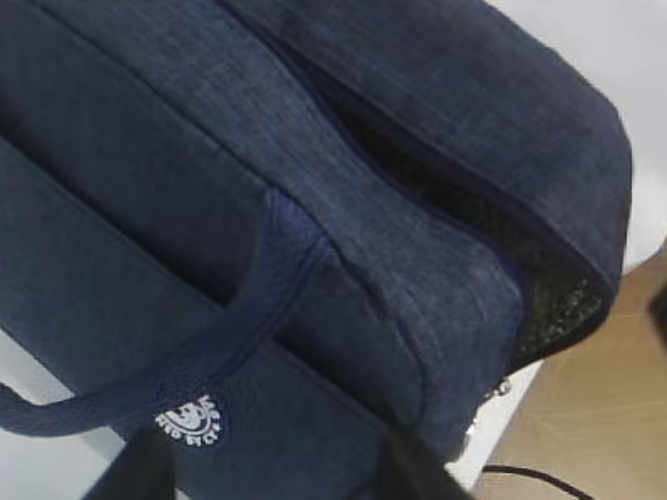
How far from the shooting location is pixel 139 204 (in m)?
0.203

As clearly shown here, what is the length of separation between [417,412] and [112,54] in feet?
0.344

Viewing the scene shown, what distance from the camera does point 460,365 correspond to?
17.9 centimetres

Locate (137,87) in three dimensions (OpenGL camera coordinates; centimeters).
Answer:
(-4.4, 3.7, -18.4)

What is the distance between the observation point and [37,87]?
0.648ft

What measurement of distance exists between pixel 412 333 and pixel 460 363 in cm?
1.5

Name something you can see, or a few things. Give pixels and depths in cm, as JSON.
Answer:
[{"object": "lunch bag", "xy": [146, 183], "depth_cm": 19.8}, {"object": "wooden floor", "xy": [662, 452], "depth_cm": 126.3}]

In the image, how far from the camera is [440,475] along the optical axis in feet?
0.340

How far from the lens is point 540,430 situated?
4.044 ft

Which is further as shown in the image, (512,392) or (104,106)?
(512,392)

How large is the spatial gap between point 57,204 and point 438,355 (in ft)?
0.363

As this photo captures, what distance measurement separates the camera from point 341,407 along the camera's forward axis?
0.191 m

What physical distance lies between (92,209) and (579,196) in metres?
0.123

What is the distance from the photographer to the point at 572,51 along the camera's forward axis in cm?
51.5

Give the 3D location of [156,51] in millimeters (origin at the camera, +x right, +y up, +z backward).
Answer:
(-41, 46, -188)

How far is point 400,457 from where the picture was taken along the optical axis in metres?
0.108

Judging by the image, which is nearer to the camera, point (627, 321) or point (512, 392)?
point (512, 392)

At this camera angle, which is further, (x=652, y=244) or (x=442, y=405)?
(x=652, y=244)
